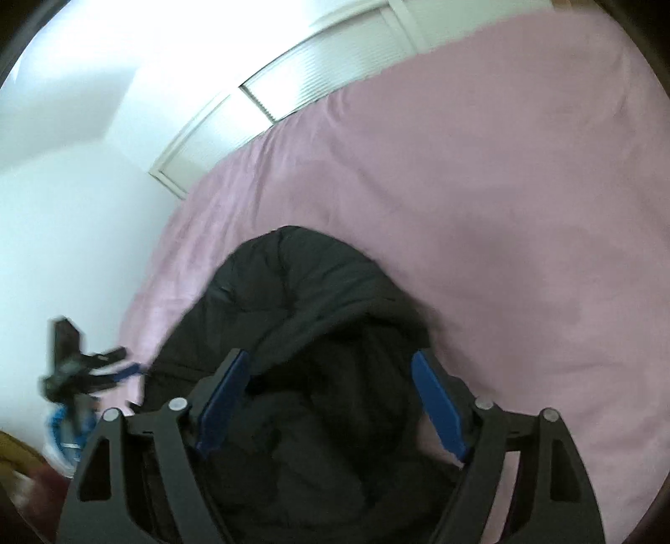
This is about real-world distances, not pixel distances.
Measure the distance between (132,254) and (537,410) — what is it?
5.061 feet

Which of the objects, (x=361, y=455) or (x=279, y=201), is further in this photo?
(x=279, y=201)

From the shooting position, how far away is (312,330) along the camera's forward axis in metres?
0.212

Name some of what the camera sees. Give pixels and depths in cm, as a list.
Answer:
- slatted white panel (318, 71): 78.3 cm

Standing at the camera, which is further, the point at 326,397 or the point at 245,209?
the point at 245,209

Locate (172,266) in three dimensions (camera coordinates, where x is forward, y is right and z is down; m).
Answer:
(0.713, -0.523, -0.049)

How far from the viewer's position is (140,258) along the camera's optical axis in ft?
3.566

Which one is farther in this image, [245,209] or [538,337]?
[245,209]

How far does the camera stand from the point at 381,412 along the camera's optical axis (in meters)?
0.179

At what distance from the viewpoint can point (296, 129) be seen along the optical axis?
656 millimetres

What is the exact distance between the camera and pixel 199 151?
1.088 meters

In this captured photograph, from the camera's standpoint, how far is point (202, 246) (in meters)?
0.648

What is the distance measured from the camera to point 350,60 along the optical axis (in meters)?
0.730

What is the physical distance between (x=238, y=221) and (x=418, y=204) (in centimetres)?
43.6

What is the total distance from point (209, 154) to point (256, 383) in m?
1.313

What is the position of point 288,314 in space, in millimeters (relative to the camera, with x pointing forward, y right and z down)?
(274, -50, 35)

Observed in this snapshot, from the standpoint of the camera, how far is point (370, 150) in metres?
0.407

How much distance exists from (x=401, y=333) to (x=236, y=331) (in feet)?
0.691
